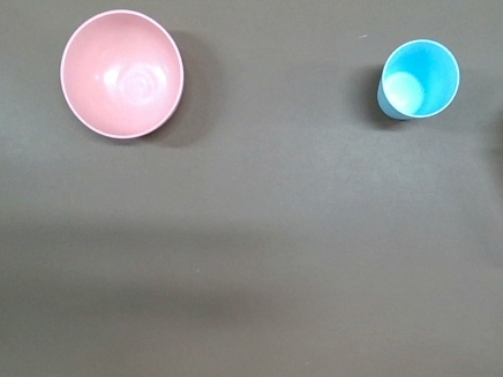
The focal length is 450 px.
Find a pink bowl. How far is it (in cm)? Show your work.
Location: (121, 72)
Endpoints: (121, 10), (121, 137)
Apparent span = 137 - 10 = 127 px
Actual span ~ 13.4 cm
Distance = focal length * actual span / apparent span = 450 * 13.4 / 127 = 47.5 cm
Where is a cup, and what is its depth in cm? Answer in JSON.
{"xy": [419, 83], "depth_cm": 51.1}
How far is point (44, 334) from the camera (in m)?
0.565
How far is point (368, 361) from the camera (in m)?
0.555
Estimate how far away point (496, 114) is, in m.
0.518
